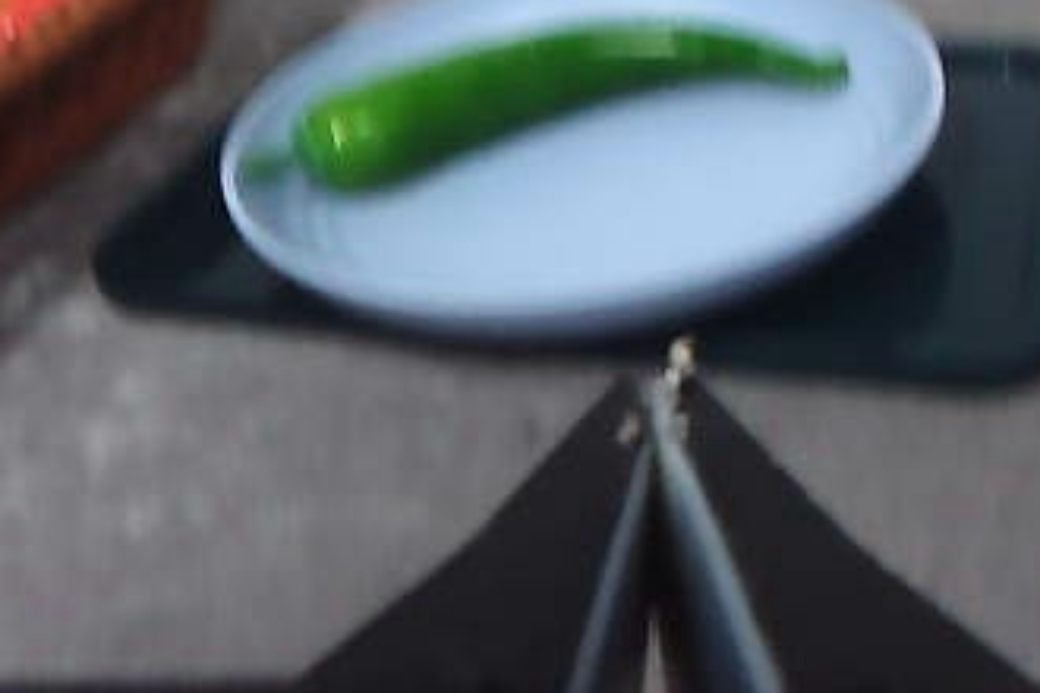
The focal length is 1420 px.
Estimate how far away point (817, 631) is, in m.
0.085
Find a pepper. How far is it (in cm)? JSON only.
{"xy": [373, 133], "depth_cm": 40.0}
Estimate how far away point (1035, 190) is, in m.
0.382
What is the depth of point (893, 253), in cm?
36.6
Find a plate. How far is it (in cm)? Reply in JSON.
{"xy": [653, 206], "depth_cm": 39.2}
